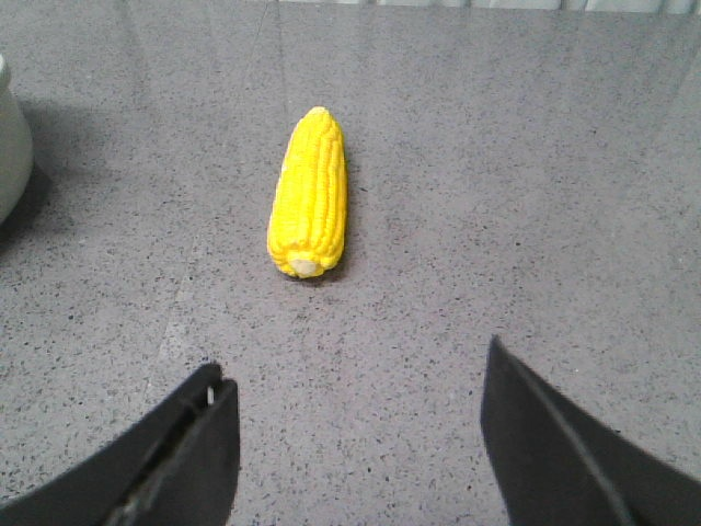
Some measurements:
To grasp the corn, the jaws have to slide left.
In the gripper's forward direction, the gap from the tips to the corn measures 9 in.
